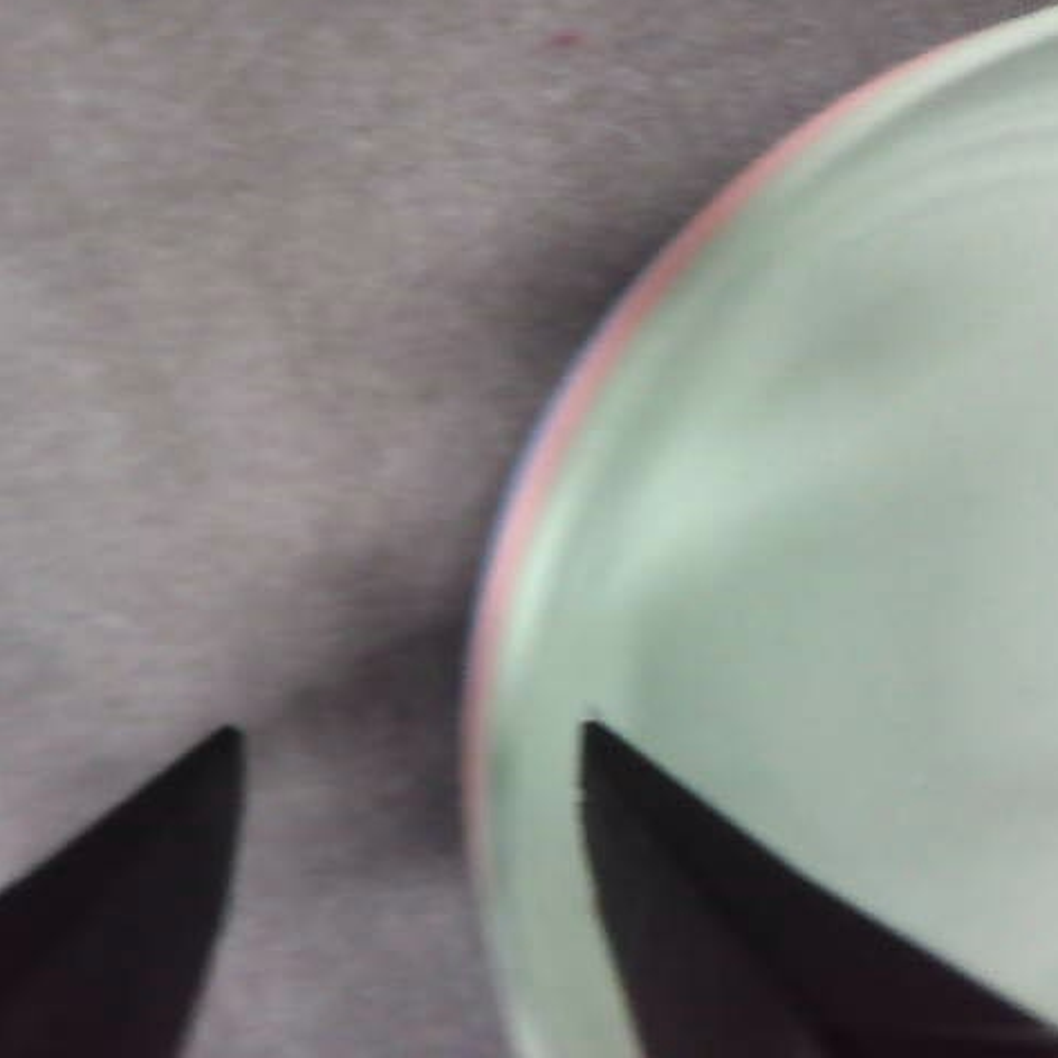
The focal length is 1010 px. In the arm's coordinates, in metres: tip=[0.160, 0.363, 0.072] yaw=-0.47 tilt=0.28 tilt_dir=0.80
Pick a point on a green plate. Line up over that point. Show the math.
Green plate: pixel (801, 543)
Going straight down, the gripper lands at: (388, 663)
Error right in the picture ≈ 0.066 m
Error up in the picture ≈ 0.022 m
Picture right, in the arm's axes = (cos(yaw), sin(yaw)) = (cos(-0.47), sin(-0.47)) = (0.892, -0.453)
Picture up, in the arm's axes = (-sin(yaw), cos(yaw)) = (0.453, 0.892)
Move = error right * picture right + error up * picture up = 0.066 * (0.892, -0.453) + 0.022 * (0.453, 0.892) = (0.069, -0.010) m
Target = tip + move = (0.160, 0.363) + (0.069, -0.010) = (0.229, 0.353) m
Distance to move = sqrt(0.069^2 + (-0.010)^2) = 0.070 m
Lined up before moving (within 0.02 m)? 0.070 >= 0.02, so no
